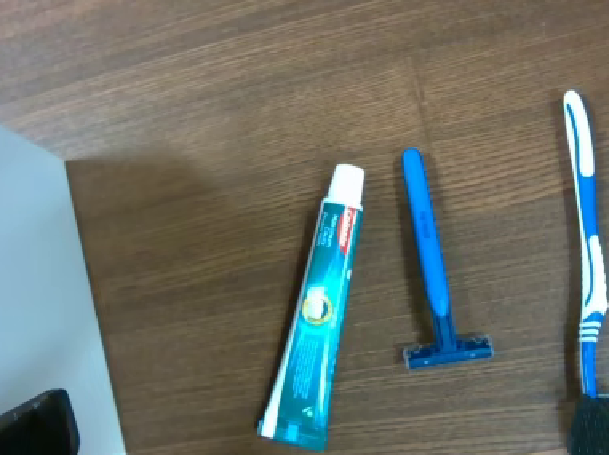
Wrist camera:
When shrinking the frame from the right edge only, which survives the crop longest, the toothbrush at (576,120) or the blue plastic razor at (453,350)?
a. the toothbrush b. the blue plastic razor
b
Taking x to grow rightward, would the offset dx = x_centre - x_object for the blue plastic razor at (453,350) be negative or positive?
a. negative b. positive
a
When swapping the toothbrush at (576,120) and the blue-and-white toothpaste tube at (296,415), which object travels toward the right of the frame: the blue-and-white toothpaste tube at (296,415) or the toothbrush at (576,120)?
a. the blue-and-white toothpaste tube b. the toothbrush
a
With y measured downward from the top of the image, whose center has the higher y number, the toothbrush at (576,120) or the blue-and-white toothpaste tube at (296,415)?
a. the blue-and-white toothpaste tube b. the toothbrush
a
